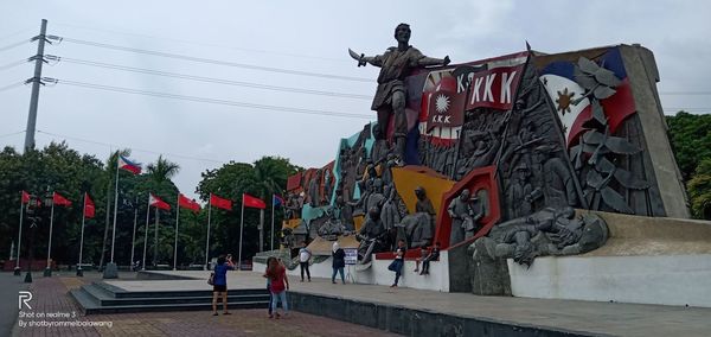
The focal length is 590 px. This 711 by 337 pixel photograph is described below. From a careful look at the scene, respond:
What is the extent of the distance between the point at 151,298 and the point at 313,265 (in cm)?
1079

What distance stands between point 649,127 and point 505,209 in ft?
14.7

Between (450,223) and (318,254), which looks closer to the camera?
(450,223)

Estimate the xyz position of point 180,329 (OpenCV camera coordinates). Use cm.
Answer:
(-345, 317, 1162)

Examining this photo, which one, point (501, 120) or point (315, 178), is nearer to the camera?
point (501, 120)

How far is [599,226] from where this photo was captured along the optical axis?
45.8 ft

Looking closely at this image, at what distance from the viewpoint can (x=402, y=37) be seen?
82.5 feet

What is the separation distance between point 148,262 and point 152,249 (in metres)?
3.91

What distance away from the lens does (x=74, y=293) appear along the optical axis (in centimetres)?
1989

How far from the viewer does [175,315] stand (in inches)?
572

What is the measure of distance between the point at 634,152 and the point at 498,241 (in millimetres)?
4062

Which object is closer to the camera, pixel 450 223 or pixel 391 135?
pixel 450 223

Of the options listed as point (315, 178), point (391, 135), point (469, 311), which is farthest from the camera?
point (315, 178)

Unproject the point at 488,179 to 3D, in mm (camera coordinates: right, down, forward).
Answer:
(4039, 341, 17812)

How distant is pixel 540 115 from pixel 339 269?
910 cm

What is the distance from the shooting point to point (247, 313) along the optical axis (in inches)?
583

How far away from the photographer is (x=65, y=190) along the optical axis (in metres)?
50.8

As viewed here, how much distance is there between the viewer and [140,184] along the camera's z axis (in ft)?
212

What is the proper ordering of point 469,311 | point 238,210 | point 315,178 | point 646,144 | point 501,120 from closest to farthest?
point 469,311 → point 646,144 → point 501,120 → point 315,178 → point 238,210

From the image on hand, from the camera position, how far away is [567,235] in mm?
14375

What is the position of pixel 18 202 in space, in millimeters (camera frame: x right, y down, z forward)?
(-27777, 2783, 48438)

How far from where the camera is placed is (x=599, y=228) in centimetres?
1391

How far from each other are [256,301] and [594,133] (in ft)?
33.8
